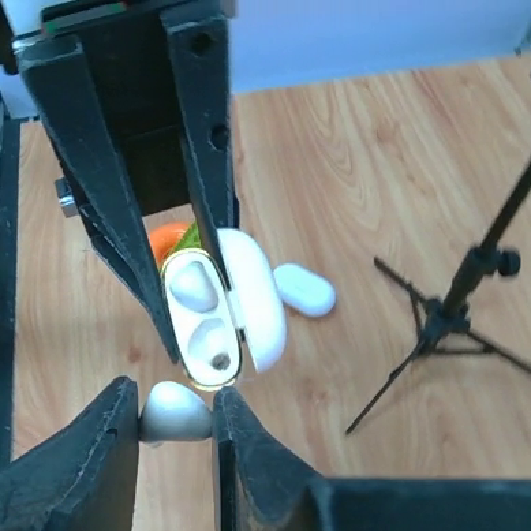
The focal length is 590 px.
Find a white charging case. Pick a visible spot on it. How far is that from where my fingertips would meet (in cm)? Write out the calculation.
Where the fingertips would meet: at (175, 395), depth ≈ 14.9 cm
White charging case: at (223, 317), depth ≈ 20.6 cm
Ahead = object depth - fingertip depth = 20.6 - 14.9 = 5.7 cm
Right of the fingertips ≈ 1.4 cm
Down from the fingertips ≈ -2.0 cm
Total distance = sqrt(ahead^2 + right^2 + down^2) = sqrt(5.7^2 + 1.4^2 + (-2.0)^2) = 6.2 cm
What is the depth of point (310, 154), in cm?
67.4
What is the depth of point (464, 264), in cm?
42.0
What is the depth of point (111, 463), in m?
0.105
